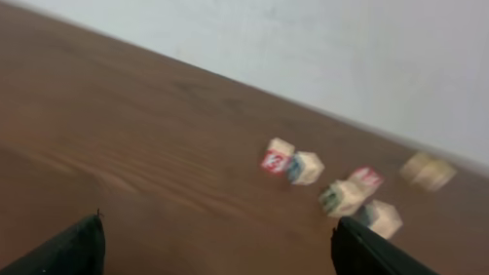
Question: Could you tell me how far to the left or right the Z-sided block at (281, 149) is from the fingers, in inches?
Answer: Right 3.1 in

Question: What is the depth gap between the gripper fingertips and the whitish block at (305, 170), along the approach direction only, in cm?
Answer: Approximately 26.0 cm

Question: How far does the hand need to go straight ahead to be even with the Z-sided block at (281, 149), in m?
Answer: Approximately 0.281 m

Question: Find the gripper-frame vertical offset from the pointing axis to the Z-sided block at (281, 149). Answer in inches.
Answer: Down 5.6 in

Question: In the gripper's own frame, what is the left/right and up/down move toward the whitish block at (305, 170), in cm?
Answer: Right 10.8 cm, down 15.9 cm

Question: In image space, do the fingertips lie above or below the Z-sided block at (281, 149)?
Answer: Below

